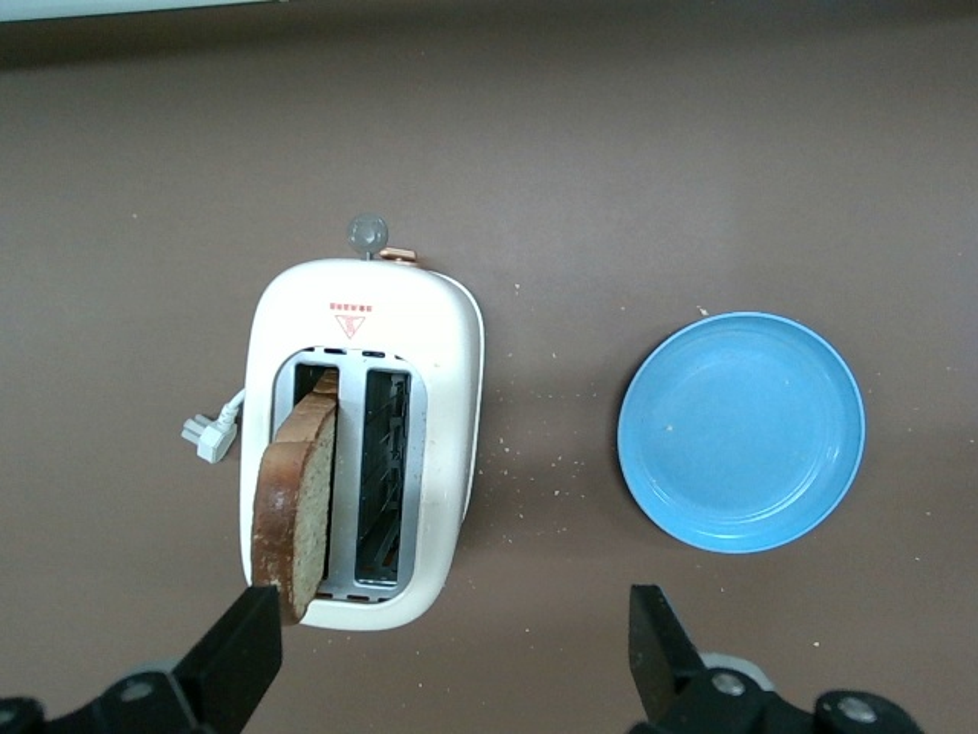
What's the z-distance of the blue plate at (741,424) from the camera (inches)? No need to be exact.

19 in

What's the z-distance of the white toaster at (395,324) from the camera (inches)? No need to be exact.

13 in

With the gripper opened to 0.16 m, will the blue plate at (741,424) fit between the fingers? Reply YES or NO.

NO

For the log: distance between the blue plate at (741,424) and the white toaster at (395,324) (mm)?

314 mm

